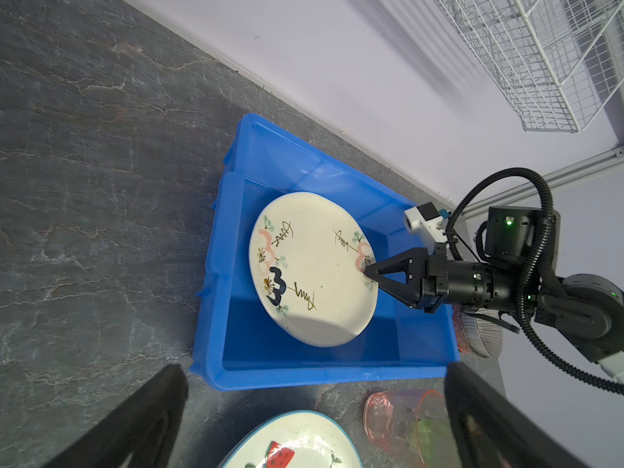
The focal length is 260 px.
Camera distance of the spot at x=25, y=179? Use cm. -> approx. 22.9 centimeters
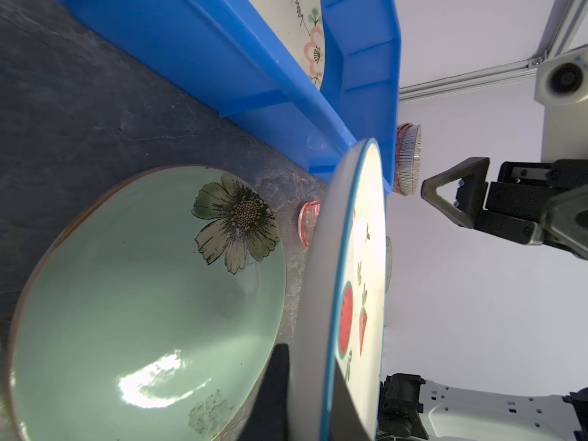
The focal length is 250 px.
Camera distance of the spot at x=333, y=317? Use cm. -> approx. 6.5 centimeters
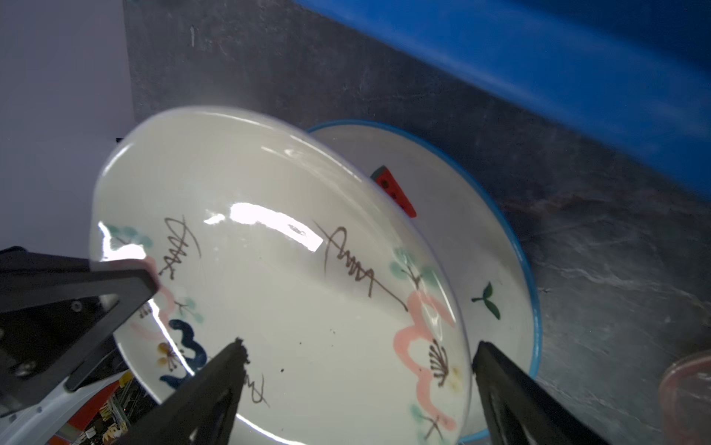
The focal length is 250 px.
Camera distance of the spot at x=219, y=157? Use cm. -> approx. 10.1 centimeters
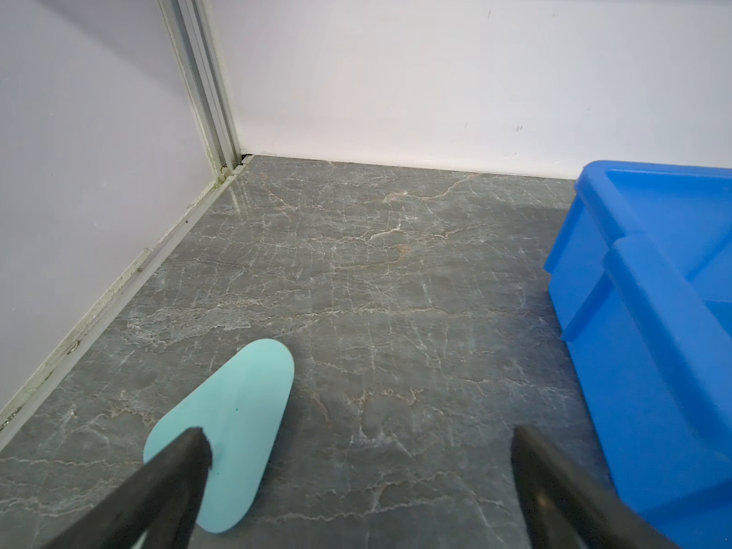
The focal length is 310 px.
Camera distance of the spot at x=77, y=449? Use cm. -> approx. 17.8 centimeters
